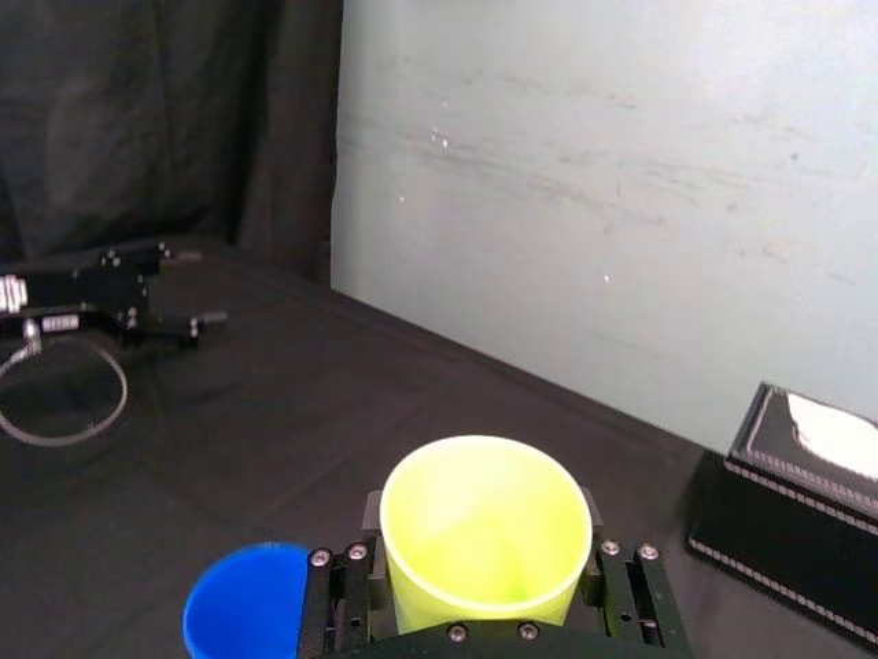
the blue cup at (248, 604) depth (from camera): 27.0 centimetres
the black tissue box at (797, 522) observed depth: 33.9 centimetres
